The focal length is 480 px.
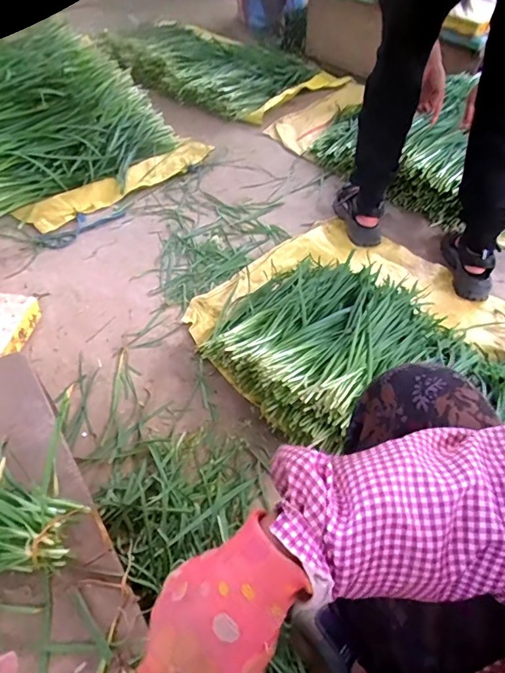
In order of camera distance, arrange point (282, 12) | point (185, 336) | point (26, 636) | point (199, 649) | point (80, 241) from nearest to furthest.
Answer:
point (199, 649) → point (26, 636) → point (185, 336) → point (80, 241) → point (282, 12)

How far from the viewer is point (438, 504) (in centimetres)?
29.1

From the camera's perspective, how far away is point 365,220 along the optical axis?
112.8cm

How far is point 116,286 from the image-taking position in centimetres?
104.6

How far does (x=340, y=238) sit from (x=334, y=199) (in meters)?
0.141

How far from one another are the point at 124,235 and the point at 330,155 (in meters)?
0.637

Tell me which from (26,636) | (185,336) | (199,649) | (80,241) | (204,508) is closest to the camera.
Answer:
(199,649)

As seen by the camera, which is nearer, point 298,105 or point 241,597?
point 241,597

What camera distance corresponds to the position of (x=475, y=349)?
3.039ft

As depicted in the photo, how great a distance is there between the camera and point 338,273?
0.923 metres

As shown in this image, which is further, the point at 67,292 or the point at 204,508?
the point at 67,292

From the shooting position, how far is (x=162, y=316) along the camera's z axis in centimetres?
99.0

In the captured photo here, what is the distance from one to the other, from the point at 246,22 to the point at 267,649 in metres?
2.322

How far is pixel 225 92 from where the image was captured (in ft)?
4.775

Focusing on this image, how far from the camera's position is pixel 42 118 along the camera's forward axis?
1223mm

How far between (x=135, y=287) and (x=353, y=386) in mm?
542

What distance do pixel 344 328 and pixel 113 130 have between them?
88.6 cm

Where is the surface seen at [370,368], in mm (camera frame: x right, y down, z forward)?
(187, 51, 759)

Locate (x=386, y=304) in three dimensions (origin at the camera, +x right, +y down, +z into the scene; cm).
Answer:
(23.8, -5.6, 85.1)

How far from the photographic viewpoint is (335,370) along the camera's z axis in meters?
0.753

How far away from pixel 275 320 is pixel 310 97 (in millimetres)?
1089

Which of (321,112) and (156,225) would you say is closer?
(156,225)

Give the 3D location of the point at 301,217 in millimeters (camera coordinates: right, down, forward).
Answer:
(124, -301, 1213)
